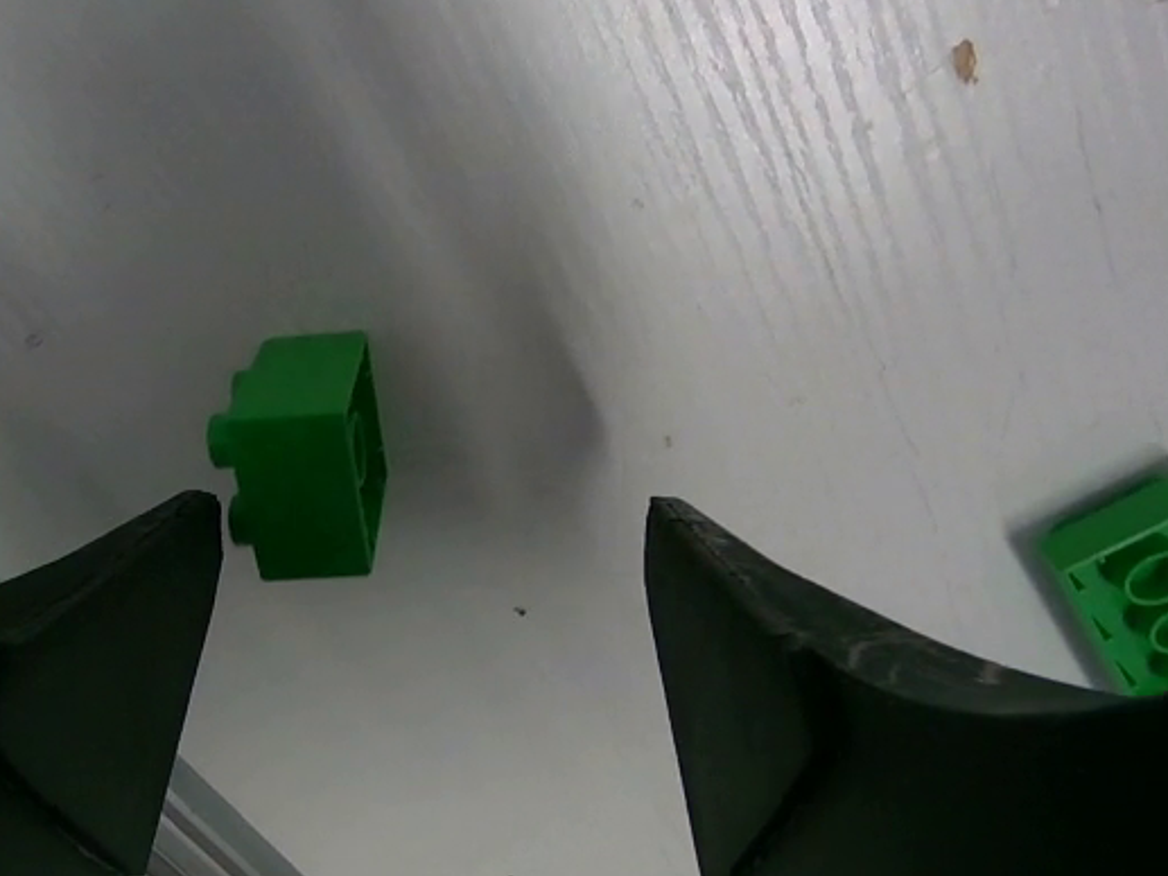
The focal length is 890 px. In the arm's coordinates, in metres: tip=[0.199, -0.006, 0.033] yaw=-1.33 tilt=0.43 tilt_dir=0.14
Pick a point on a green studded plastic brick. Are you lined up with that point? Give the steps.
Green studded plastic brick: pixel (299, 434)
Where the gripper would land: (427, 444)
Error right in the picture ≈ -0.019 m
Error up in the picture ≈ 0.018 m
Picture right, in the arm's axes = (cos(yaw), sin(yaw)) = (cos(-1.33), sin(-1.33)) = (0.238, -0.971)
Picture up, in the arm's axes = (-sin(yaw), cos(yaw)) = (0.971, 0.238)
Move = error right × picture right + error up × picture up = -0.019 × (0.238, -0.971) + 0.018 × (0.971, 0.238) = (0.013, 0.023) m
Target = tip + move = (0.199, -0.006) + (0.013, 0.023) = (0.212, 0.017) m
Length of the move = √(0.013² + 0.023²) = 0.026 m
Lined up (within 0.02 m)? 0.026 ≥ 0.02, so no
